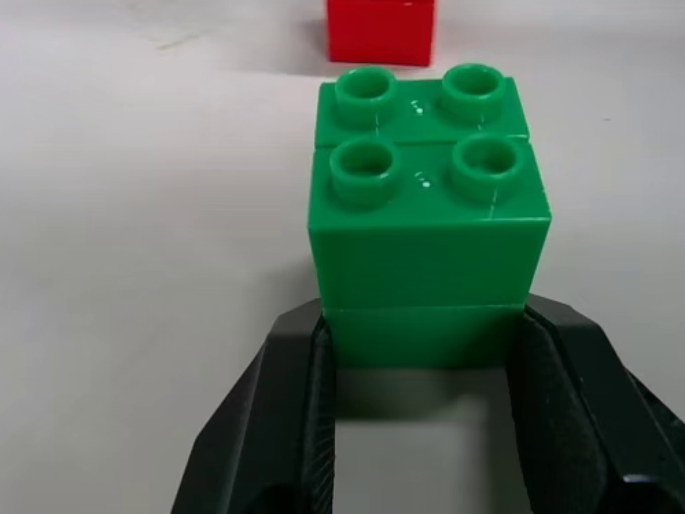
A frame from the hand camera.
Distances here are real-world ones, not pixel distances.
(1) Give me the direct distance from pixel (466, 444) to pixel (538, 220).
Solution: 1.5 in
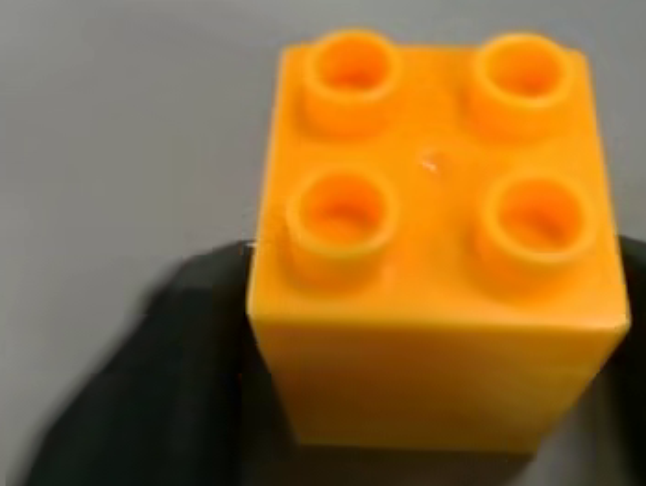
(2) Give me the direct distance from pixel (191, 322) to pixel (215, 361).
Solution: 0.2 in
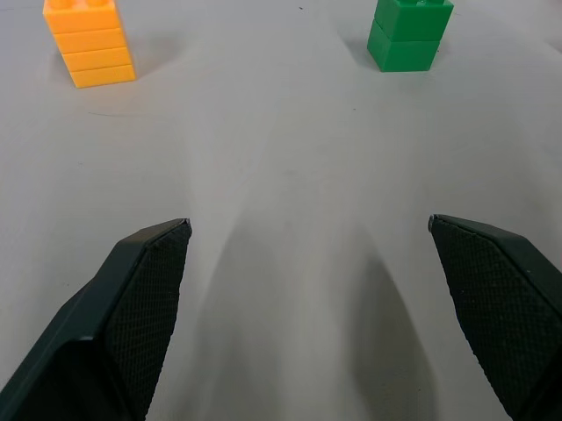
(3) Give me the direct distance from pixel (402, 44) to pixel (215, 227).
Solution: 5.7 in
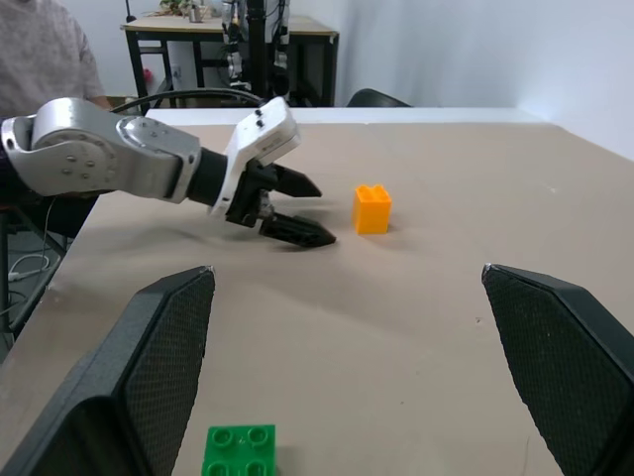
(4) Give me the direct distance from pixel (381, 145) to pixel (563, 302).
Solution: 22.3 in
